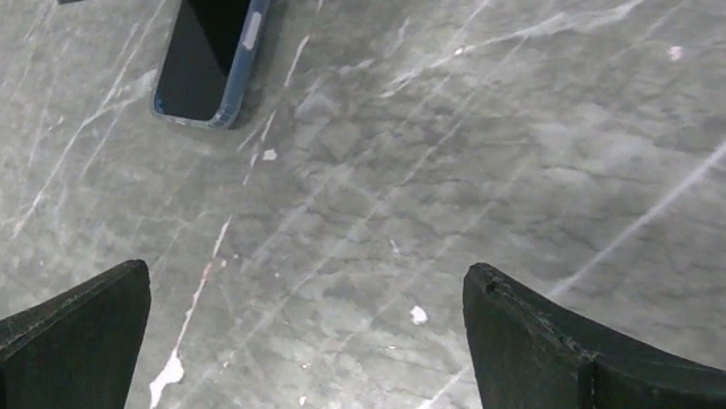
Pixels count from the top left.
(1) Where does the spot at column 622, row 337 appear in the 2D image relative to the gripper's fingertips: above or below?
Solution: below
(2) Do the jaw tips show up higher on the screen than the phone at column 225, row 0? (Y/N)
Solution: N
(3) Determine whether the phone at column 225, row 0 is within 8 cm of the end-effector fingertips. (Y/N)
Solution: N
